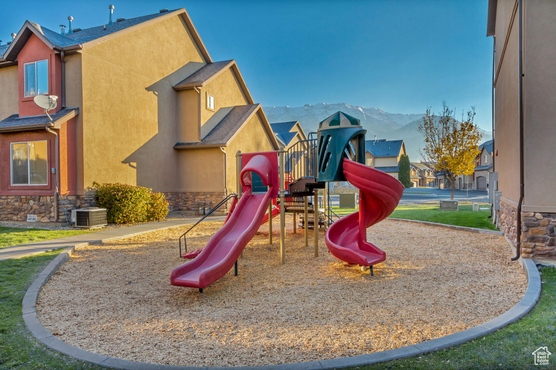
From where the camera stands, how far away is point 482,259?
7.91 m

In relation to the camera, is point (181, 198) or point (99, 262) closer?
point (99, 262)

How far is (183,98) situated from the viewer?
18562mm

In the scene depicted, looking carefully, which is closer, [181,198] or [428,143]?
[181,198]

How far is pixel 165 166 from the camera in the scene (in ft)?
57.7

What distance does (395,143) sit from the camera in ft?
231

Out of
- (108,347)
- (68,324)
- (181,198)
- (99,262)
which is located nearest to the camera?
(108,347)

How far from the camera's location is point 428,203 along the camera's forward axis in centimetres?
2783

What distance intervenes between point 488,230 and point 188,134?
1509cm

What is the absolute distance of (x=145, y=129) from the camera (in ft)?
53.6

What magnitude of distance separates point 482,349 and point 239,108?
1944 cm

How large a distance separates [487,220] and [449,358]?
12.4m

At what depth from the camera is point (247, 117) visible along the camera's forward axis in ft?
64.2

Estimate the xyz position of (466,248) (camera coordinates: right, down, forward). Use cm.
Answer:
(534, 181, 917)

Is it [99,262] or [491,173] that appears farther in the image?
[491,173]

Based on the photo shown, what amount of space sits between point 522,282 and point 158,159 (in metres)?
15.8

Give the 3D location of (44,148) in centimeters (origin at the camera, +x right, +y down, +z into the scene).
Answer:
(-942, -148, 1306)

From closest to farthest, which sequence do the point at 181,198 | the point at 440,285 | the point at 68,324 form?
the point at 68,324
the point at 440,285
the point at 181,198

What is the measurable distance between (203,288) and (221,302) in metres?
0.76

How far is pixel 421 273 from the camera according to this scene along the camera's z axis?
6.87 meters

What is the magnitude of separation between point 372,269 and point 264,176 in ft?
10.8

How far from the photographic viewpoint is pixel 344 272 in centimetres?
714

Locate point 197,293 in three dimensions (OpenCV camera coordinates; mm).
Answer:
(-1477, 1998, 5965)
